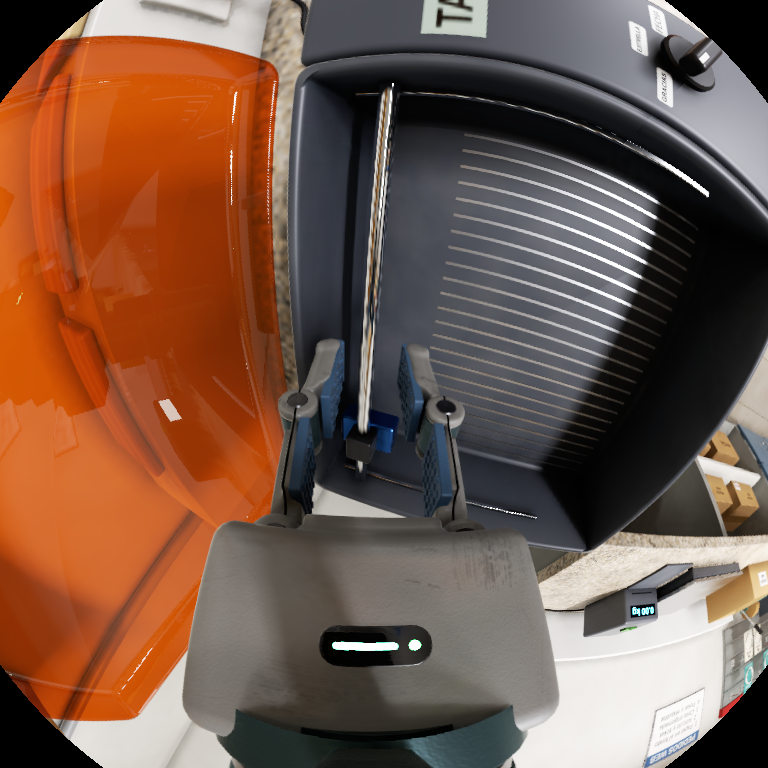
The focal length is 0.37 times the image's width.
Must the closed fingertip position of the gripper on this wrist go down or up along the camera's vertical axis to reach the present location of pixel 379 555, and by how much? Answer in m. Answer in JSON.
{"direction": "down", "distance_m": 0.036}

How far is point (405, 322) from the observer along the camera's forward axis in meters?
0.229

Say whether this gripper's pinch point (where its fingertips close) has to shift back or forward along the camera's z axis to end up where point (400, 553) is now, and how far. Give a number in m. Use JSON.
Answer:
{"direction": "back", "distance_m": 0.087}

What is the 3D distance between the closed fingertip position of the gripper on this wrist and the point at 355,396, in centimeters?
15.0

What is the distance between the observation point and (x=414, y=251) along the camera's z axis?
0.194m

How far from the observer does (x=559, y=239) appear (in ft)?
0.501

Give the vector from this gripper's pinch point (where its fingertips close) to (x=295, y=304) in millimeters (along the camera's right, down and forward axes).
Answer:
(-41, -39, 6)

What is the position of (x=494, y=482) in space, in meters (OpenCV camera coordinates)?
(0.109, 0.097, 0.256)

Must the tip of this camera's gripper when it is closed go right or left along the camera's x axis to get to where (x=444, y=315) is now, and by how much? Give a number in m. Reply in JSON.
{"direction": "right", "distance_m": 0.053}

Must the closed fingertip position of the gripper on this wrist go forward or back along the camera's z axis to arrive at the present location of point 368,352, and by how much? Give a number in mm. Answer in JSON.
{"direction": "forward", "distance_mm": 29}

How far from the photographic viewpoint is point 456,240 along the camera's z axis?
0.589 ft

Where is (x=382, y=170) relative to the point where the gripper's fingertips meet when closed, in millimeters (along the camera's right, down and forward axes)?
(5, -94, -31)

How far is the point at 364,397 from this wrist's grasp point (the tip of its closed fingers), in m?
0.051

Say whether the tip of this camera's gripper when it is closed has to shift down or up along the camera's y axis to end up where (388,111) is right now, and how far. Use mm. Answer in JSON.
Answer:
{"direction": "up", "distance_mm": 118}

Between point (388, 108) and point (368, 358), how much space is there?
136 mm

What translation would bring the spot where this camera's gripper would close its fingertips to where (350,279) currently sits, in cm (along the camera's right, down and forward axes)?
(-1.8, -7.2, 5.8)

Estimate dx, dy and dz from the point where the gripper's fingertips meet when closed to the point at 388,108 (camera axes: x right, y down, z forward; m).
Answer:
(0.008, -0.120, -0.051)

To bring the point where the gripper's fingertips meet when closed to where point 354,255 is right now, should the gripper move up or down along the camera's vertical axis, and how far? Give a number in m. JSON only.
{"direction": "up", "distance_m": 0.088}
